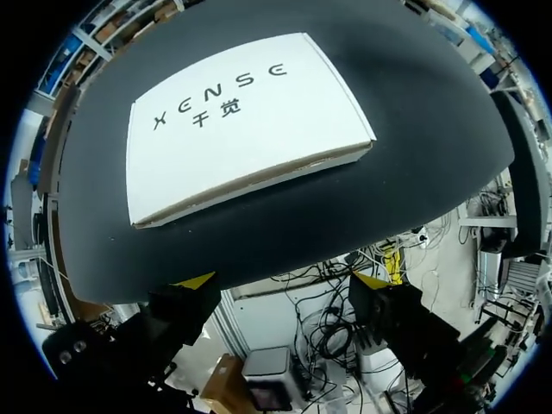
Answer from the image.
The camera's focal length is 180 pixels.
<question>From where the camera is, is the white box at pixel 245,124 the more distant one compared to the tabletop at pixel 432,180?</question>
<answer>no</answer>
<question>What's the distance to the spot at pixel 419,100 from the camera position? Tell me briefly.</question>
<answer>0.148 m, roughly.</answer>
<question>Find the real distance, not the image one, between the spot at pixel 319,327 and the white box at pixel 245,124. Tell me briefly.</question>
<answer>Close to 0.927 m.</answer>
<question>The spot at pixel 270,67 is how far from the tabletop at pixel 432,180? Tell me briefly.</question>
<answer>Straight line: 0.189 m.</answer>
